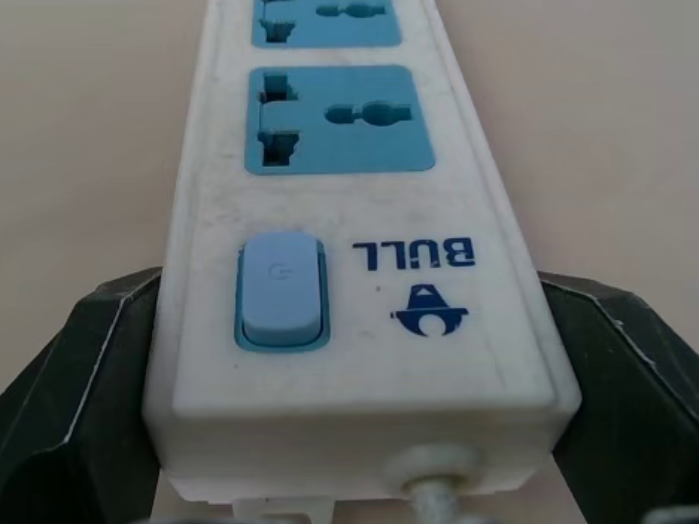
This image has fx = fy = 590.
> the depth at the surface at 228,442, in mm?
73
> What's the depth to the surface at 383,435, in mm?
74
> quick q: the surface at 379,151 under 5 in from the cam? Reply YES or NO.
YES
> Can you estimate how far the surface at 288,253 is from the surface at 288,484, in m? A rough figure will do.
0.03
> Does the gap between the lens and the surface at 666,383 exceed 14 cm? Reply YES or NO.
NO
